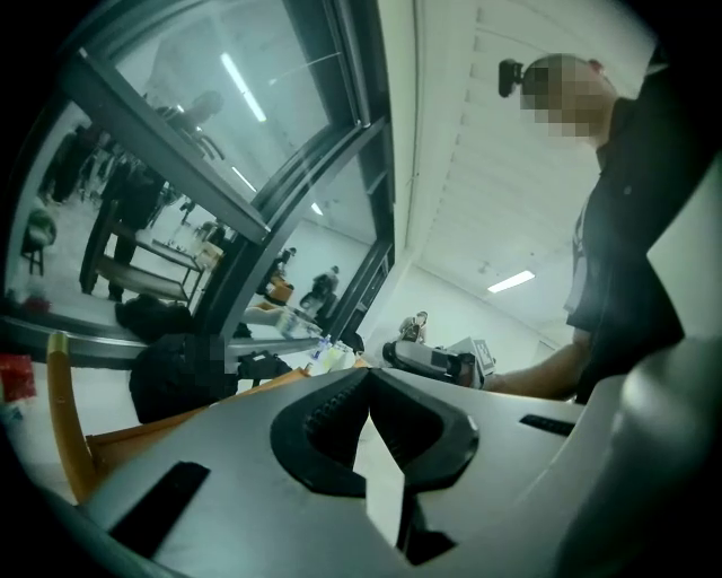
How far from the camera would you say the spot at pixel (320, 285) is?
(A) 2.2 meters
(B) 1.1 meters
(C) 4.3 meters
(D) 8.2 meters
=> A
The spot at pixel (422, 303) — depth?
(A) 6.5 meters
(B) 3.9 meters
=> B
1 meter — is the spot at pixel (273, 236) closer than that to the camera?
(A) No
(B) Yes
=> B
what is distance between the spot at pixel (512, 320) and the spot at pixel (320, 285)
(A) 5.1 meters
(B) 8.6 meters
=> A
